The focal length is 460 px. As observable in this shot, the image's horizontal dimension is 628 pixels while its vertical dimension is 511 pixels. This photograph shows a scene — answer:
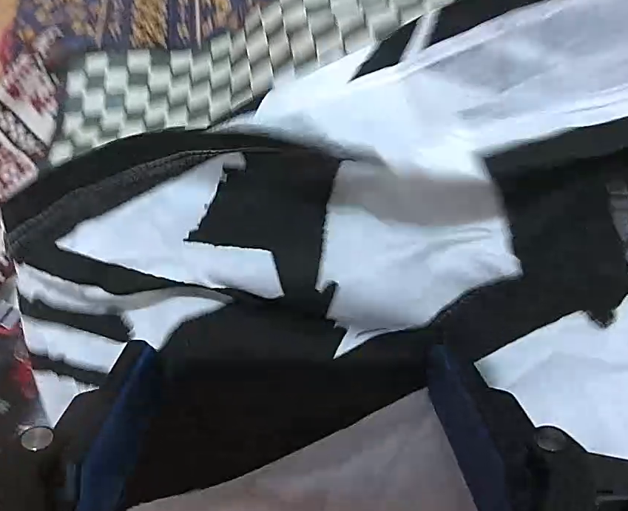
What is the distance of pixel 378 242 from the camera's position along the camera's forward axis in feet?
0.394

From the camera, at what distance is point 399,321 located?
118mm

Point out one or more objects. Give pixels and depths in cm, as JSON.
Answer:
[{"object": "black-and-white patterned garment", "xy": [551, 361], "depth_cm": 10.8}]

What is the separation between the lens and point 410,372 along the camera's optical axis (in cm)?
11.5

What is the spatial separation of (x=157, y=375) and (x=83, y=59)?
249 millimetres

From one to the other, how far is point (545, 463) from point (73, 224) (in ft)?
0.466

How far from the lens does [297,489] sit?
111mm

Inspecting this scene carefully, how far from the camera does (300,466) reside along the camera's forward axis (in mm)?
113

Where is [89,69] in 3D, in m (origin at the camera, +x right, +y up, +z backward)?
(-0.151, 0.124, -0.261)

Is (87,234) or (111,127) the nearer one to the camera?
(87,234)

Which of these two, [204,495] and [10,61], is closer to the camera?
[204,495]

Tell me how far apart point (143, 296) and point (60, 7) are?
293 mm

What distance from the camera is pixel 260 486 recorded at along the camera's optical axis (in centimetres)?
11.3

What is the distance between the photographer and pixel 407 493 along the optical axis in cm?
10.6

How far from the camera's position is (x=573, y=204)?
0.114m

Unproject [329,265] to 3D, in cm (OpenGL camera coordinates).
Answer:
(0.4, -0.3, -12.0)

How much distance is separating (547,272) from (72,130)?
0.270 metres
